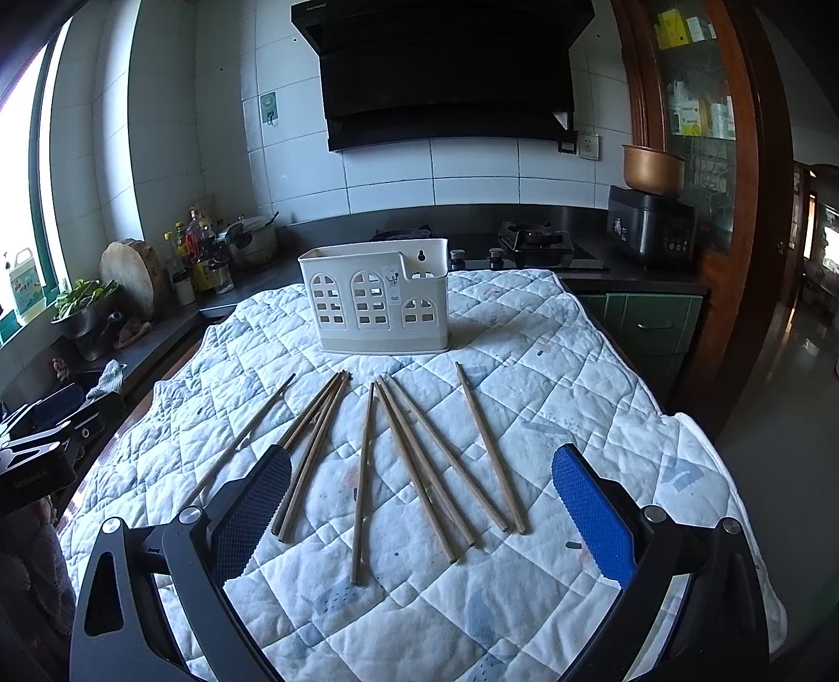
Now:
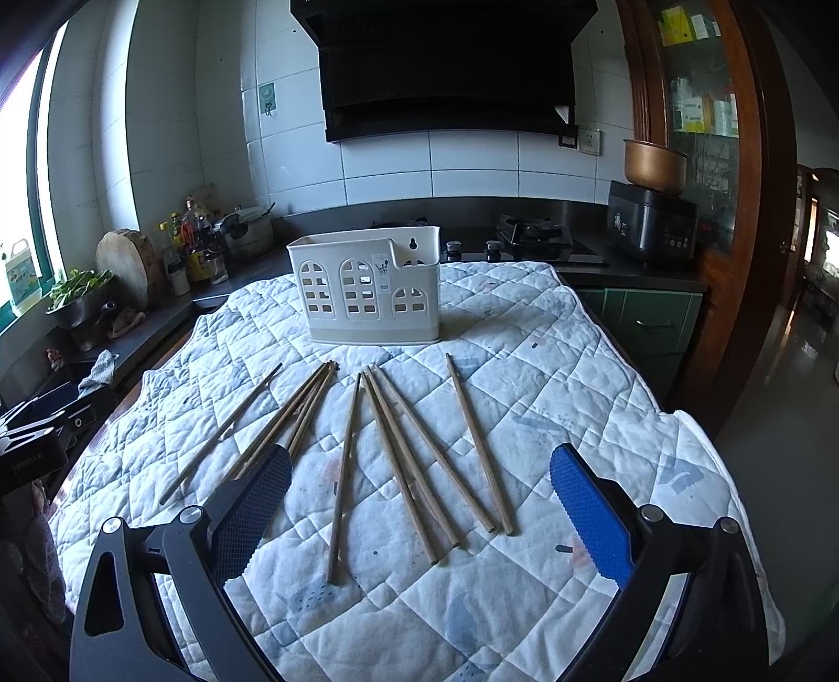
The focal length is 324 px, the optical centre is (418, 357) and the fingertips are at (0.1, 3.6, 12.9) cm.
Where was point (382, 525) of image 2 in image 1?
[401, 528]
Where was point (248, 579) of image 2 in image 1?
[272, 583]
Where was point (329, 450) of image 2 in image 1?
[347, 458]
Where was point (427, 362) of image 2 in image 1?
[437, 370]
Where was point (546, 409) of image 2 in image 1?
[553, 415]
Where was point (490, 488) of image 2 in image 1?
[503, 490]
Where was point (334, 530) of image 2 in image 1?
[355, 534]
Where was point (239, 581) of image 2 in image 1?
[261, 585]
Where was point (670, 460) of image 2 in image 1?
[672, 460]
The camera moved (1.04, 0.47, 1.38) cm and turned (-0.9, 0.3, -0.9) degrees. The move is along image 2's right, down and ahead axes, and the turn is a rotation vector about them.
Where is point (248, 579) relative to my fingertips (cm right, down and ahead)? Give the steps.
In image 1: (272, 583)
Lens distortion: too large to triangulate
Depth ≈ 17.1 cm
Right of the camera ≈ -12.5 cm
Down from the camera ≈ 16.3 cm
Offset = (right, down, depth) - fingertips = (-12.5, 16.3, 17.1) - (0.1, 3.6, 12.9) = (-12.6, 12.7, 4.2) cm
If I closed now, would that point be between the fingertips? no
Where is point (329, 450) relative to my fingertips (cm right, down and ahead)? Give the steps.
In image 1: (347, 458)
Lens distortion: small
With the camera's turn undone = (347, 458) rotated by (0.9, -0.3, 0.9) degrees = (344, 451)
Parallax in x = 344 - 329 = 15 px
Pixels from centre = 344 - 418 = -74 px
Depth = (focal length * move right - pixels from centre * move ahead) / parallax = (324 * 1.04 - (-74) * 1.38) / 15 = (336.96 - (-102.12)) / 15 = 439.08 / 15 = 29.3 cm
Right of the camera ≈ -8.5 cm
Down from the camera ≈ 9.0 cm
Offset = (right, down, depth) - fingertips = (-8.5, 9.0, 29.3) - (0.1, 3.6, 12.9) = (-8.6, 5.4, 16.4) cm
If I closed now, would that point be between the fingertips? no
